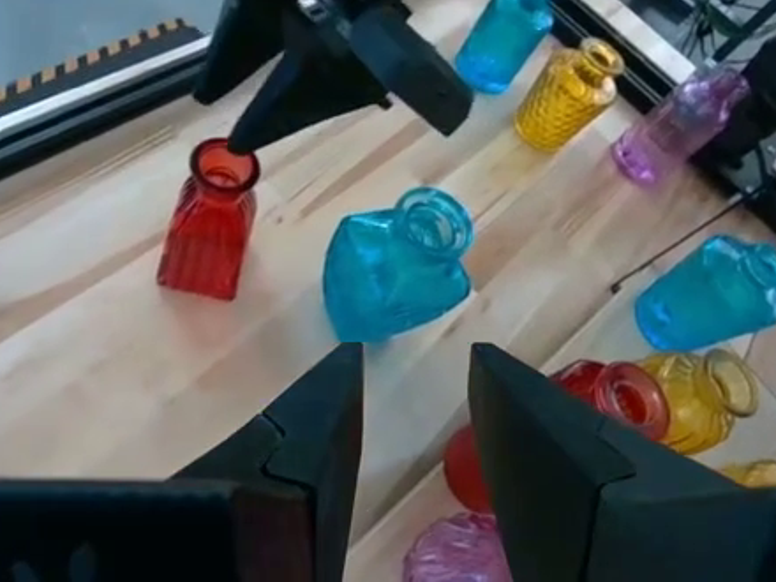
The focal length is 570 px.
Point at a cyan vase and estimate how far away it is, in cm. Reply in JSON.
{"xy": [397, 265], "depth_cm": 31.8}
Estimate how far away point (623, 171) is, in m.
0.607
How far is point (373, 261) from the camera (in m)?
0.324
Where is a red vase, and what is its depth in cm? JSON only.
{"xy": [208, 221], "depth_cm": 31.9}
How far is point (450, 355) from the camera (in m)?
0.424
